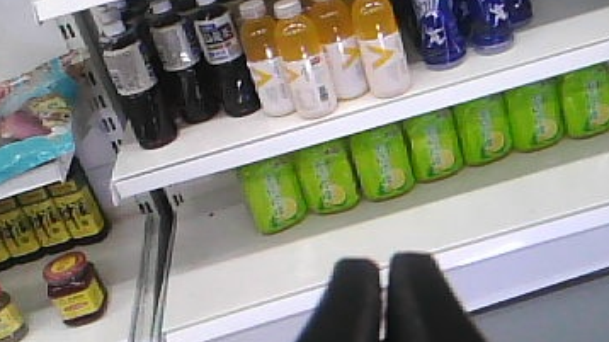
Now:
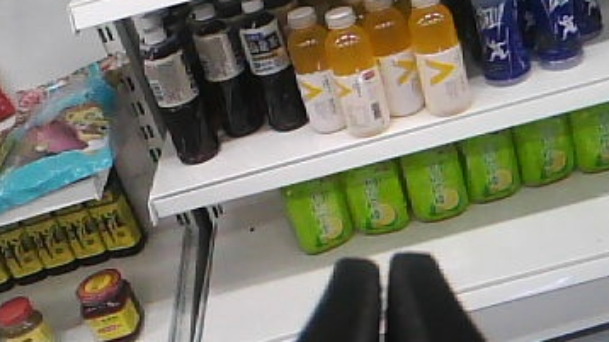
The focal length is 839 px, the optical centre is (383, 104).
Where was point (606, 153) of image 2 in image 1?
[540, 133]
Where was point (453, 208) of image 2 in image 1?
[400, 187]
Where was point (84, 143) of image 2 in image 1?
[48, 130]
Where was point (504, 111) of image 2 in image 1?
[442, 92]
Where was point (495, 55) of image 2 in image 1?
[433, 41]
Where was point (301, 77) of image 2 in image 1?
[253, 64]
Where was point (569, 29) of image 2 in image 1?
[499, 16]
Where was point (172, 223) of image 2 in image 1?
[134, 212]
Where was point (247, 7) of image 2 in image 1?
[201, 0]
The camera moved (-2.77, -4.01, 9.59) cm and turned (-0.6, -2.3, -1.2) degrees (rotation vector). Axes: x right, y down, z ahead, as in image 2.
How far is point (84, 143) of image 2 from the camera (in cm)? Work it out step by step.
Same point in image 1: (48, 130)
Lens distortion: small
Corrected for the turn = (48, 130) rotated by (0.6, 2.3, 1.2) degrees = (86, 114)
Shift in y = 114 - 143 = -29 px
Pixels from centre = 114 - 104 = 10 px
Depth = (focal length * move down - pixels from centre * move ahead) / shift = (839 * (-4.01) - 10 * 9.59) / (-29) = (-3364.39 - 95.9) / (-29) = -3460.29 / (-29) = 119.3 cm
